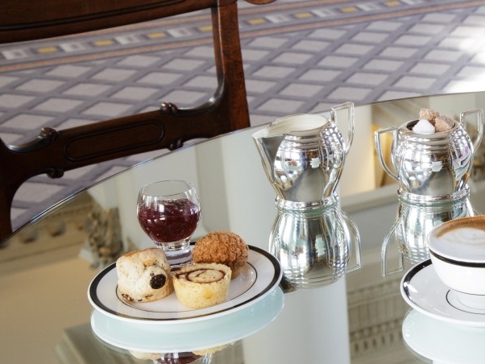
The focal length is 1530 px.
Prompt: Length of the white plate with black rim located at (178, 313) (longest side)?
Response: roughly 0.16 m

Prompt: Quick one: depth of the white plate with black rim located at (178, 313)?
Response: roughly 1.28 m

